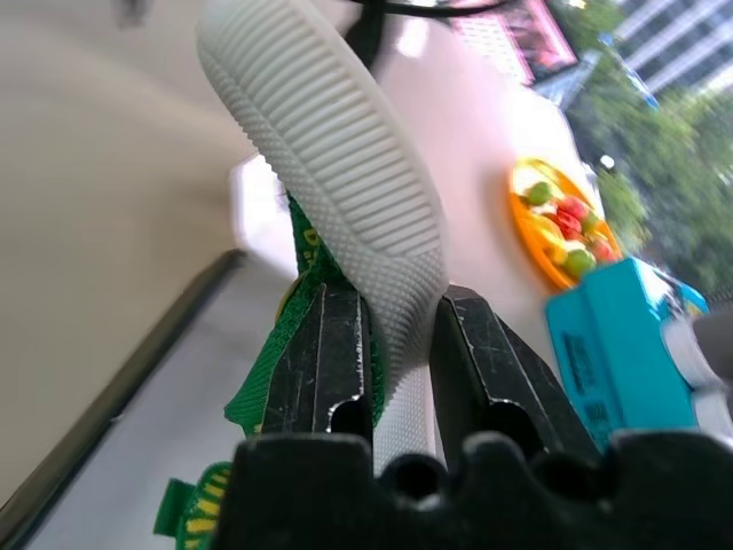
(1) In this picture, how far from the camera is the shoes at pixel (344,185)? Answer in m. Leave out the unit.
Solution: 0.074
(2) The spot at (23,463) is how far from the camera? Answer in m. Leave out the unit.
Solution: 0.157
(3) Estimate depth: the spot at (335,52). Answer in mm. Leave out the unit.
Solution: 72
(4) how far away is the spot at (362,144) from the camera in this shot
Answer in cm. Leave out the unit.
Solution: 7.3
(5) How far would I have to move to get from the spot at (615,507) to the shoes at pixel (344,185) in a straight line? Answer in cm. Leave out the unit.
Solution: 5.7
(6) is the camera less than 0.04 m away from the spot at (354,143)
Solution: No
